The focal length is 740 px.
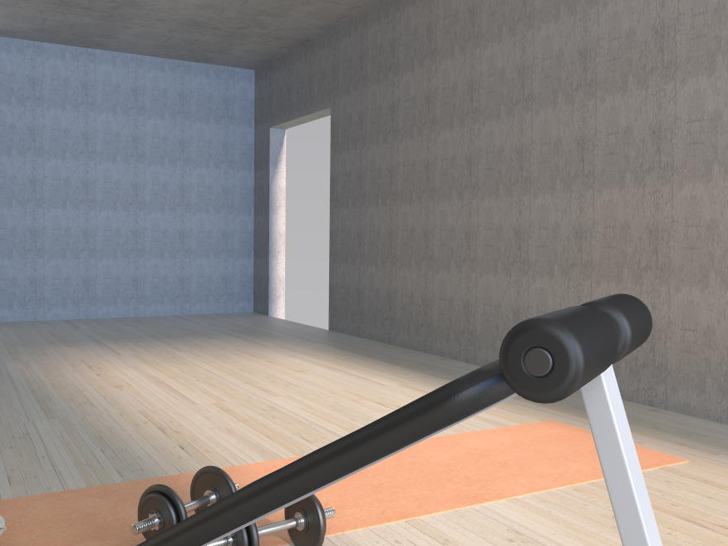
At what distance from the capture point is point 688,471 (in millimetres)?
2694

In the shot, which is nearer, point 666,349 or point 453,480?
point 453,480

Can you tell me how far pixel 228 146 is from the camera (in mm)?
8249

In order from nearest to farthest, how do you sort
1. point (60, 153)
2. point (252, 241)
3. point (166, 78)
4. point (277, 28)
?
point (277, 28)
point (60, 153)
point (166, 78)
point (252, 241)

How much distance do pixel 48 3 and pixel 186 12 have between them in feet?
3.67

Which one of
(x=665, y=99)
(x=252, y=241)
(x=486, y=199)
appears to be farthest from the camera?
(x=252, y=241)

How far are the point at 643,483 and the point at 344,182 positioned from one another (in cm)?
580

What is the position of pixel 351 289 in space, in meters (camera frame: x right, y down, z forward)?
(-0.11, 0.15, 6.47)

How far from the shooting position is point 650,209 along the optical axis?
376cm

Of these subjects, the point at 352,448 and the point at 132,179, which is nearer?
the point at 352,448

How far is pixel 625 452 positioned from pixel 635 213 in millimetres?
3239

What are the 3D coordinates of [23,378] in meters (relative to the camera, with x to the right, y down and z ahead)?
(-1.99, 0.62, 4.28)

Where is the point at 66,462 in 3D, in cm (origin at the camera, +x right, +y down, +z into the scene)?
(-109, 69, 268)

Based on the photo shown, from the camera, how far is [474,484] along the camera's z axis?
2.50 m

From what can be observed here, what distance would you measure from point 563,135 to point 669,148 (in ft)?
2.41

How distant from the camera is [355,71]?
6367 mm

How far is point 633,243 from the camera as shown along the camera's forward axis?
386 centimetres

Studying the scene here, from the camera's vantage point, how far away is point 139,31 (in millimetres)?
6846

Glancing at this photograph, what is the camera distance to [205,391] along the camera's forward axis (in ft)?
13.0

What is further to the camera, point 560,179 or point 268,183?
point 268,183

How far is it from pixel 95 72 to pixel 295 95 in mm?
2073

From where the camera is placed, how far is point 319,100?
22.8 feet

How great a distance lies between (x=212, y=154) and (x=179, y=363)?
3.83m
